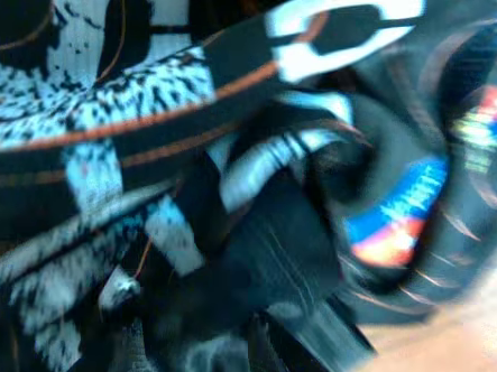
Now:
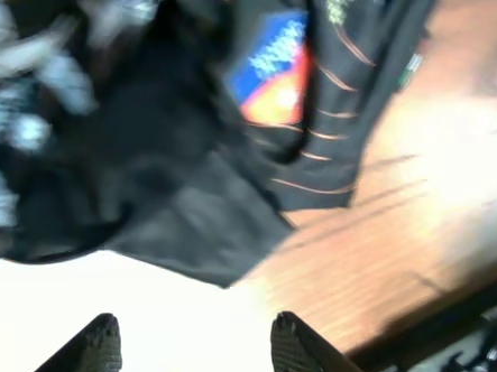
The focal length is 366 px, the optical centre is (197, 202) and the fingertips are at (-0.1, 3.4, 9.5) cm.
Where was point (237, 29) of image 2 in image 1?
[375, 176]
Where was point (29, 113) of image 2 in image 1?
[125, 267]
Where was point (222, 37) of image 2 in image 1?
[357, 183]
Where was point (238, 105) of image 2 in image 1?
[351, 245]
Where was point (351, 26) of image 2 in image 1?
[492, 174]
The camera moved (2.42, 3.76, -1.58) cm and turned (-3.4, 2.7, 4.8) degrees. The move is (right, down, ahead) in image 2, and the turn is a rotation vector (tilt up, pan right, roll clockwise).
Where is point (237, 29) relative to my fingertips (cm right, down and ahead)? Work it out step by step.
In image 1: (375, 176)
Lens distortion: small
With the camera's turn undone = (375, 176) rotated by (3.4, -2.7, -4.8) degrees = (352, 141)
Disparity in x = 352 - 237 = 115 px
Pixels from centre = 352 - 197 = 155 px
Depth = (focal length * move right - pixels from centre * move ahead) / disparity = (366 * 2.42 - 155 * (-1.58)) / 115 = (885.72 - (-244.9)) / 115 = 1130.62 / 115 = 9.8 cm
Right of the camera = (x - centre x) * depth / focal length = (237 - 197) * 9.8 / 366 = 1.1 cm
Down from the camera = (y - centre y) * depth / focal length = (29 - 202) * 9.8 / 366 = -4.6 cm
Offset = (right, down, depth) - fingertips = (1.1, -4.6, 9.8) - (-0.1, 3.4, 9.5) = (1.2, -8.0, 0.3) cm
Would the fingertips close on that exact spot? no
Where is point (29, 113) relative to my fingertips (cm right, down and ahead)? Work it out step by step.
In image 1: (125, 267)
Lens distortion: small
With the camera's turn undone = (125, 267) rotated by (3.4, -2.7, -4.8) degrees = (112, 252)
Disparity in y = 252 - 113 = 139 px
Pixels from centre = 252 - 202 = 50 px
Depth = (focal length * move down - pixels from centre * move ahead) / disparity = (366 * 3.76 - 50 * (-1.58)) / 139 = (1376.16 - (-79)) / 139 = 1455.16 / 139 = 10.5 cm
Right of the camera = (x - centre x) * depth / focal length = (29 - 197) * 10.5 / 366 = -4.8 cm
Down from the camera = (y - centre y) * depth / focal length = (113 - 202) * 10.5 / 366 = -2.6 cm
Offset = (right, down, depth) - fingertips = (-4.8, -2.6, 10.5) - (-0.1, 3.4, 9.5) = (-4.7, -6.0, 1.0) cm
Would the fingertips close on that exact spot? no
